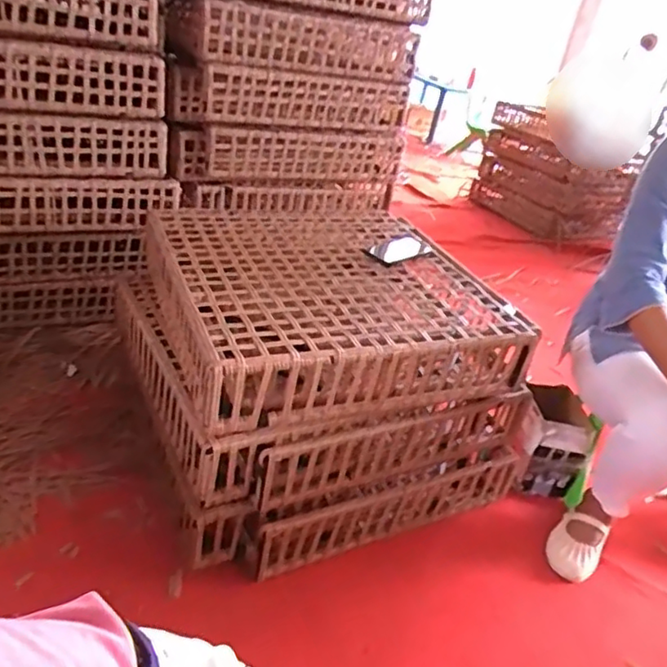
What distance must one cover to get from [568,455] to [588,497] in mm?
96

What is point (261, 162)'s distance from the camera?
168.8cm

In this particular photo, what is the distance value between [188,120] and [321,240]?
555mm

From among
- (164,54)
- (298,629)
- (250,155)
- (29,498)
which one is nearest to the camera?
(298,629)

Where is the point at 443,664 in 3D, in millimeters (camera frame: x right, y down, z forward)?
(186, 558, 1026)

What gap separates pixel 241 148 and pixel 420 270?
2.228 feet

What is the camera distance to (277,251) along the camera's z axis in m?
1.255

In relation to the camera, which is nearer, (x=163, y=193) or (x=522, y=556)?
(x=522, y=556)

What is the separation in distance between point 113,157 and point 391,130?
80.9cm

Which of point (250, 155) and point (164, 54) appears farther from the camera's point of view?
point (250, 155)

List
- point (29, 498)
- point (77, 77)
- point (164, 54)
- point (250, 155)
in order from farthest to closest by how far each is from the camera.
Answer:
point (250, 155) → point (164, 54) → point (77, 77) → point (29, 498)

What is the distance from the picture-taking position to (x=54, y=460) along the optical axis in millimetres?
1292

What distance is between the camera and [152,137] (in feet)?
5.021

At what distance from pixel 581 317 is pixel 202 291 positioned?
80.1 cm

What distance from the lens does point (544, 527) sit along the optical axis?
133.1cm

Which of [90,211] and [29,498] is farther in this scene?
[90,211]

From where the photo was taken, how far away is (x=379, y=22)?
1.616 meters

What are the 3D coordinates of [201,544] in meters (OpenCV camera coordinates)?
(-0.238, 0.379, 1.082)

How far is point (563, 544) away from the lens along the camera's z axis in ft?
4.129

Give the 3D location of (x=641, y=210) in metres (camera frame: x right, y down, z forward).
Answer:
(0.582, -0.233, 1.138)

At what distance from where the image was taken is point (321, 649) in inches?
40.12

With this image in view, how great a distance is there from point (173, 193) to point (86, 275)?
0.340 metres

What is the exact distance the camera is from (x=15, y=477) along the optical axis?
1232mm
